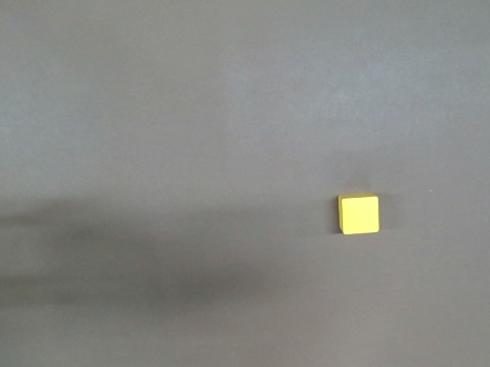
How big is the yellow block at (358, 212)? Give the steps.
True size: about 5.4 cm
Edge pixels: (358, 194), (358, 233)
Size in pixels = 233 - 194 = 39 px
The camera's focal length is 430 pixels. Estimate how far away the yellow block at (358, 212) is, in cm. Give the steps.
Distance = focal length * true size / size in pixels = 430 * 5.4 / 39 = 59.5 cm
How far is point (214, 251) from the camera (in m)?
0.641
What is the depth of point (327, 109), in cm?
59.6
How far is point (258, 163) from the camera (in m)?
0.612
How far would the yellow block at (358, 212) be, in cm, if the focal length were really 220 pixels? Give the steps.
Distance = focal length * true size / size in pixels = 220 * 5.4 / 39 = 30.5 cm
